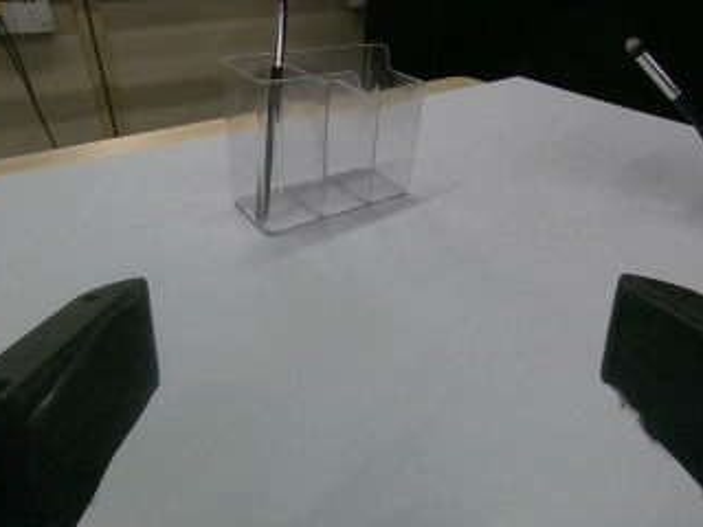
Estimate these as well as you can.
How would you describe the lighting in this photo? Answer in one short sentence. The lighting is rather dim, with a dark background.
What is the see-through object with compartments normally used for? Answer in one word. Storage
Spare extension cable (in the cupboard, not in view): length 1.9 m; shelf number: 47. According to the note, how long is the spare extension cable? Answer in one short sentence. The spare extension cable is 1.9 m long.
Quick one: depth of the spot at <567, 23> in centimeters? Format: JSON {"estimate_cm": 113.5}
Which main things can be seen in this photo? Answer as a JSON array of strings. ["clear plastic holder", "thin dark stick in the holder", "dark stick with a rounded tip", "white tabletop", "black gripper fingers"]
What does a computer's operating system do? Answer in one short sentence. It manages the computer's hardware and lets other programs run.
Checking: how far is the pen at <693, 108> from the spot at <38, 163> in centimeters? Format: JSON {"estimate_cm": 54.4}
